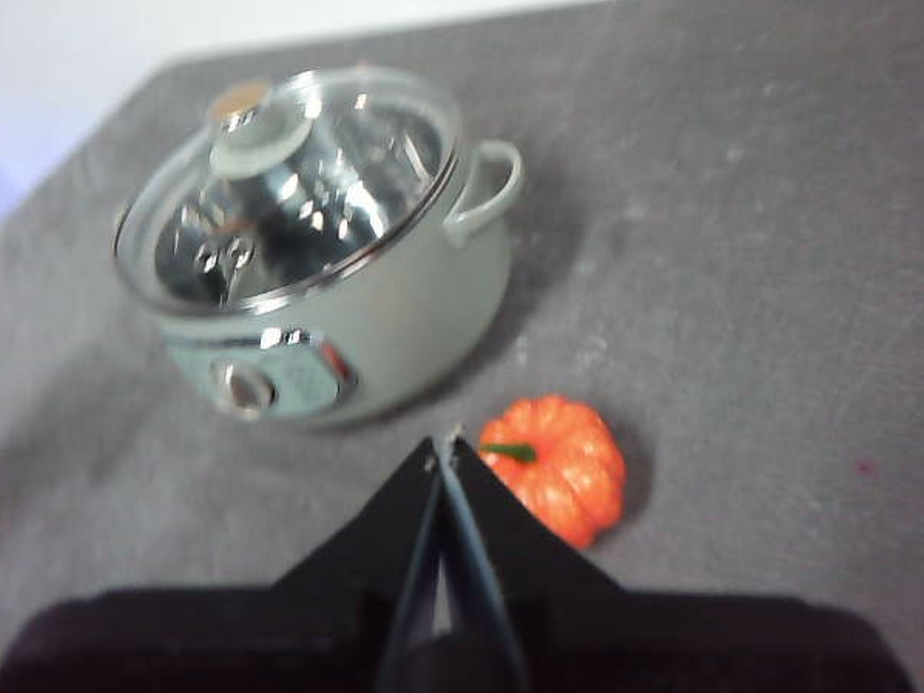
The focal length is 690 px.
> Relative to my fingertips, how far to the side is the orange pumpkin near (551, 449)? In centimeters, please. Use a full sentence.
The lateral move that lines the hand up with the orange pumpkin near (551, 449) is 5.7 cm right.
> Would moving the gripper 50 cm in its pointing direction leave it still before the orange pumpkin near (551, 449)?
No
